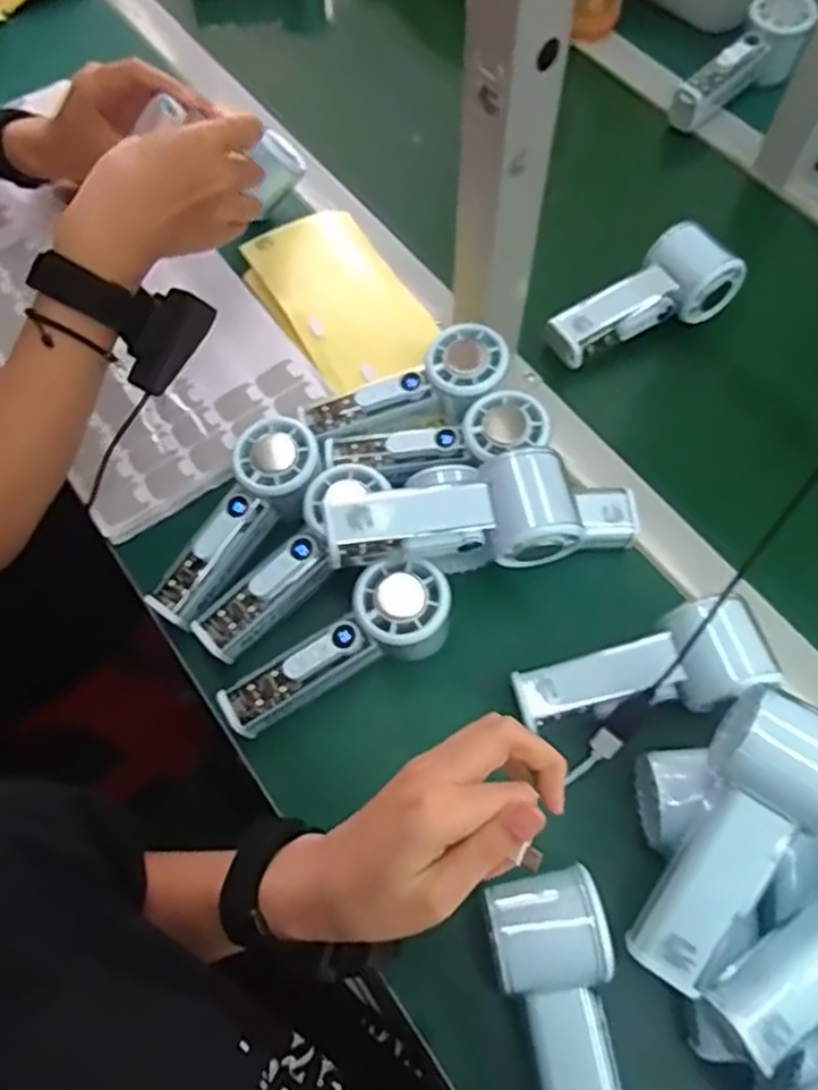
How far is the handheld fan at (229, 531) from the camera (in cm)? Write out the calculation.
Edge pixels: (299, 420), (178, 628)
Actual span ≈ 15.9 cm
Span in pixels = sqrt((299 - 178)^2 + (628 - 420)^2) = 241 px
Focal length ≈ 750 px
Depth = focal length * actual span / span in pixels = 750 * 15.9 / 241 = 49.5 cm
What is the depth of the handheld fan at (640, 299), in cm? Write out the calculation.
Edge pixels: (567, 368), (725, 248)
Actual span ≈ 15.3 cm
Span in pixels = sqrt((725 - 567)^2 + (368 - 248)^2) = 198 px
Depth = focal length * actual span / span in pixels = 750 * 15.3 / 198 = 58.0 cm
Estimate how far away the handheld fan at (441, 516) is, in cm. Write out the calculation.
Edge pixels: (333, 566), (575, 494)
Actual span ≈ 15.3 cm
Span in pixels = sqrt((575 - 333)^2 + (566 - 494)^2) = 252 px
Depth = focal length * actual span / span in pixels = 750 * 15.3 / 252 = 45.5 cm
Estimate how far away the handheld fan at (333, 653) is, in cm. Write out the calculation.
Edge pixels: (215, 696), (450, 587)
Actual span ≈ 16.1 cm
Span in pixels = sqrt((450 - 215)^2 + (696 - 587)^2) = 259 px
Depth = focal length * actual span / span in pixels = 750 * 16.1 / 259 = 46.6 cm
